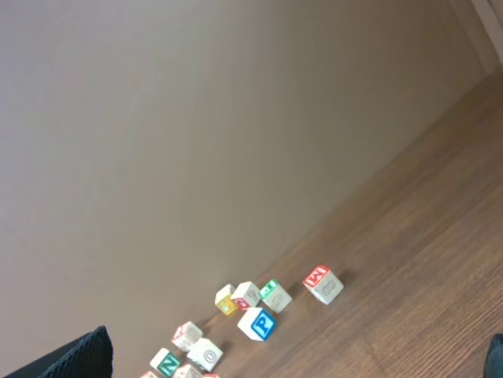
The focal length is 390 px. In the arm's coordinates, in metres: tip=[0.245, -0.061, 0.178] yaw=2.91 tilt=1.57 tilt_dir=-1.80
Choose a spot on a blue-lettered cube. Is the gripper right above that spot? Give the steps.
Blue-lettered cube: at (256, 323)
Going straight down, the gripper lands: below the picture
Error right in the picture ≈ -0.203 m
Error up in the picture ≈ 0.313 m
Picture right, in the arm's axes = (cos(yaw), sin(yaw)) = (cos(2.91), sin(2.91)) = (-0.973, 0.230)
Picture up, in the arm's axes = (-sin(yaw), cos(yaw)) = (-0.230, -0.973)
Move = error right * picture right + error up * picture up = -0.203 * (-0.973, 0.230) + 0.313 * (-0.230, -0.973) = (0.126, -0.351) m
Goal = tip + move = (0.245, -0.061) + (0.126, -0.351) = (0.371, -0.412) m
Length of the move = sqrt(0.126^2 + (-0.351)^2) = 0.373 m
Lined up (within 0.02 m)? 0.373 >= 0.02, so no
